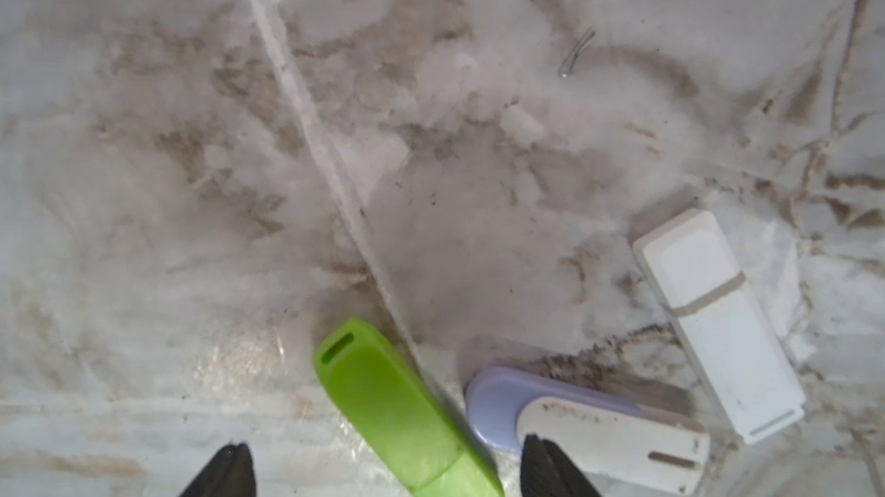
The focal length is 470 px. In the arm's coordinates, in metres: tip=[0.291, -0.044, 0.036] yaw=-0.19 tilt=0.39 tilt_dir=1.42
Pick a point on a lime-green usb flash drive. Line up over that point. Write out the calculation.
Lime-green usb flash drive: pixel (376, 388)
Spot straight below the gripper: (392, 417)
Offset right in the image: about -0.003 m
Offset up in the image: about 0.006 m
Image right, in the arm's axes = (cos(yaw), sin(yaw)) = (cos(-0.19), sin(-0.19)) = (0.982, -0.189)
Image up, in the arm's axes = (-sin(yaw), cos(yaw)) = (0.189, 0.982)
Move = offset right * image right + offset up * image up = -0.003 * (0.982, -0.189) + 0.006 * (0.189, 0.982) = (-0.002, 0.006) m
New position = tip + move = (0.291, -0.044) + (-0.002, 0.006) = (0.289, -0.038) m
Distance to move = sqrt((-0.002)^2 + 0.006^2) = 0.006 m
Lined up before moving (within 0.02 m)? 0.006 < 0.02, so yes
